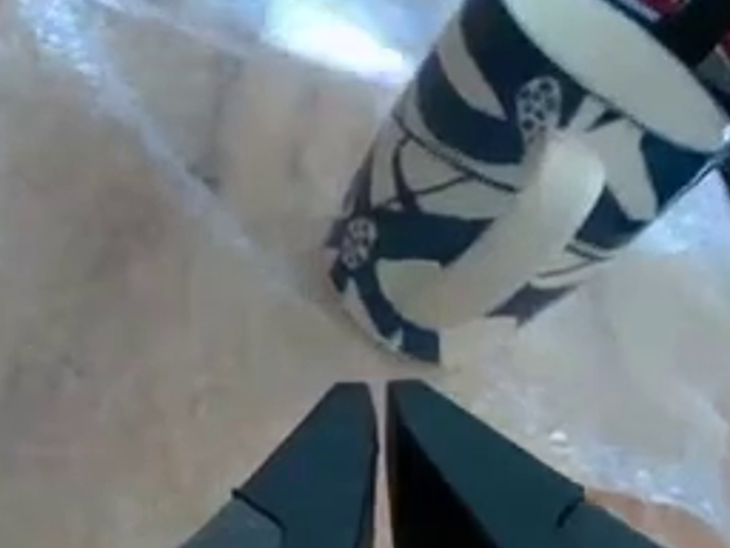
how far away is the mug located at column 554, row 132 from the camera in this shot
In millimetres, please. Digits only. 232
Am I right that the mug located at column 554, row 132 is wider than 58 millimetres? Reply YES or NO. YES
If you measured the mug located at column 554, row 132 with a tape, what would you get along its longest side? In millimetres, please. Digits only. 121
